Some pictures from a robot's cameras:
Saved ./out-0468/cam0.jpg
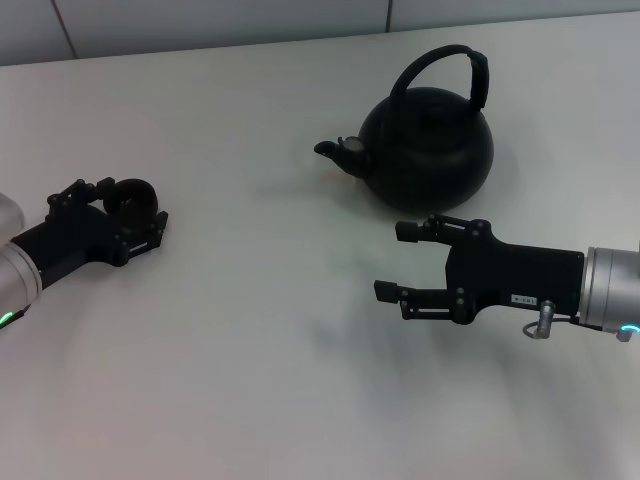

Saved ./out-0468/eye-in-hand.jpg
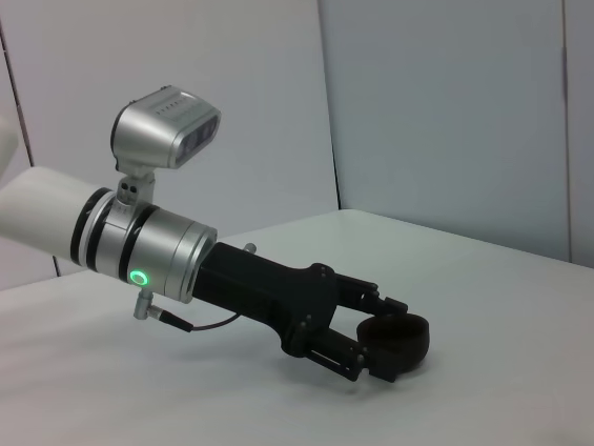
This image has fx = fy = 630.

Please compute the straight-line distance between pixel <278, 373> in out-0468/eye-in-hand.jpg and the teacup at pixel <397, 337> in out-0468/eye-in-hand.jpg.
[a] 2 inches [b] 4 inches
b
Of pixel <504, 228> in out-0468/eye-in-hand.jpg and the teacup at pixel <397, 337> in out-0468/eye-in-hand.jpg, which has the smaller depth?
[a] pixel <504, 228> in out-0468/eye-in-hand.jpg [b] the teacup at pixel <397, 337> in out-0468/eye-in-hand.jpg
b
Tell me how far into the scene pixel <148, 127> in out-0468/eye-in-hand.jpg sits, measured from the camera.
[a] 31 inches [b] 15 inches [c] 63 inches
b
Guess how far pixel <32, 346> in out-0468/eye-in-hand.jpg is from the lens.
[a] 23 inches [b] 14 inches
a
